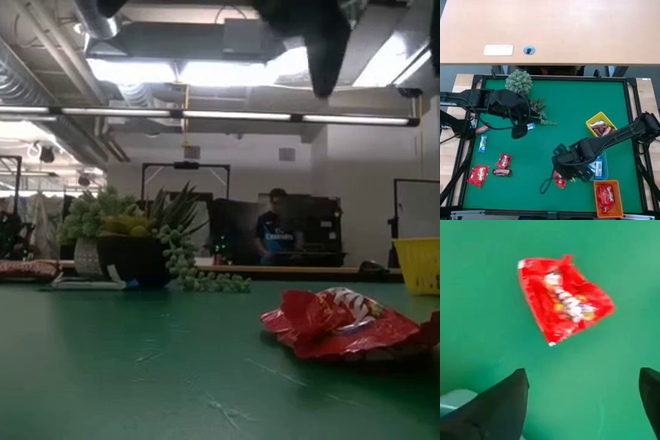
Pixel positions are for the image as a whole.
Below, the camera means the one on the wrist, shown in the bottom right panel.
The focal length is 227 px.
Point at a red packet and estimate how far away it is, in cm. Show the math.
Position in the image: (563, 298)
Edge pixels: (547, 259), (583, 330)
Size in pixels = √((583 − 547)² + (330 − 259)²) = 80 px
True size ≈ 7.2 cm
Depth = focal length × true size ÷ size in pixels = 227 × 7.2 ÷ 80 = 20.4 cm
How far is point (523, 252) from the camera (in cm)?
21.0
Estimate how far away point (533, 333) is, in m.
0.221
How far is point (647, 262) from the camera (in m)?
0.216
